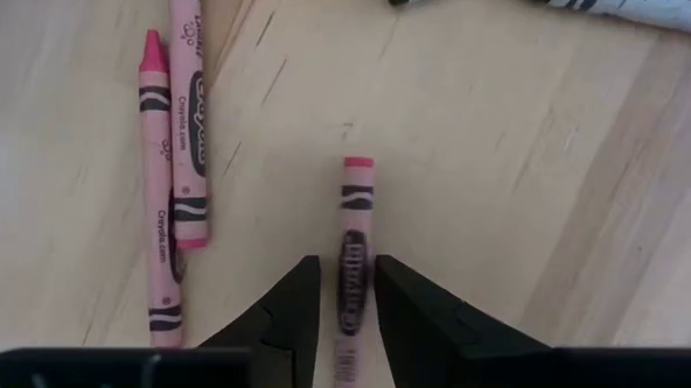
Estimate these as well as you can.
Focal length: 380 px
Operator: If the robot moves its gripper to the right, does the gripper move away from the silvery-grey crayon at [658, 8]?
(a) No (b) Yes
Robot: a
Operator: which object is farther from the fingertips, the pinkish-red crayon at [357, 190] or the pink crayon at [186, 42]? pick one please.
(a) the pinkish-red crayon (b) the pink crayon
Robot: b
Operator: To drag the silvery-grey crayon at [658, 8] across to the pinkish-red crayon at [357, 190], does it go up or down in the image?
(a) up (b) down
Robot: b
